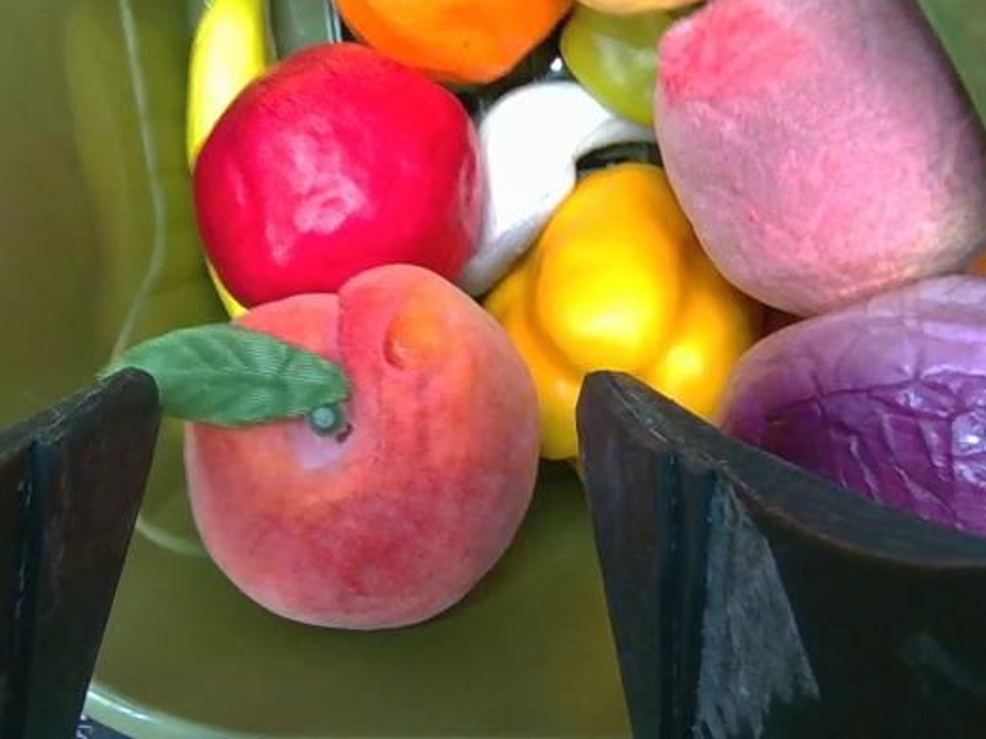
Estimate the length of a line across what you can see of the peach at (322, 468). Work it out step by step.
Physical size ~ 7.0 cm
Opposite edges: (193, 511), (536, 399)
Size in the image = sqrt((536 - 193)**2 + (511 - 399)**2) = 361 px
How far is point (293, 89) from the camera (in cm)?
19.0
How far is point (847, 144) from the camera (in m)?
0.14
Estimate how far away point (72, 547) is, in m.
0.11
